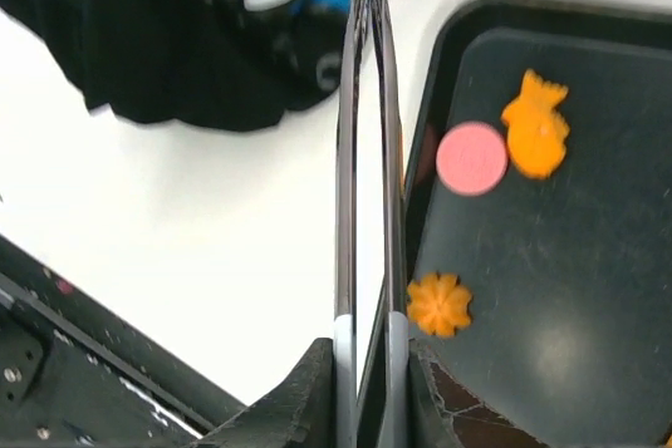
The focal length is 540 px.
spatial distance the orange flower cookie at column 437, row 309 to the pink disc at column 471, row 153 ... 4.0 inches
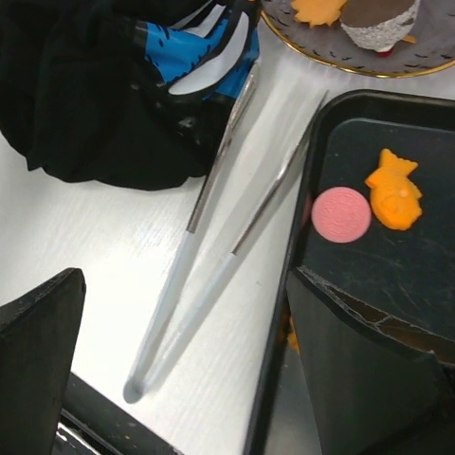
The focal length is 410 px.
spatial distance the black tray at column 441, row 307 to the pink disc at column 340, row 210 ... 4.1 inches
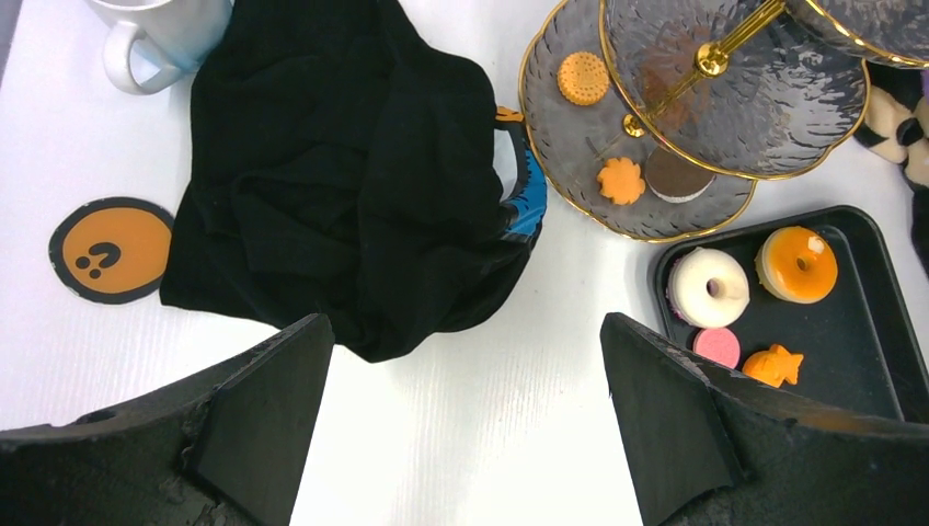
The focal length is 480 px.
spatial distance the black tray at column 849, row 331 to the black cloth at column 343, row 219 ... 18.8 inches
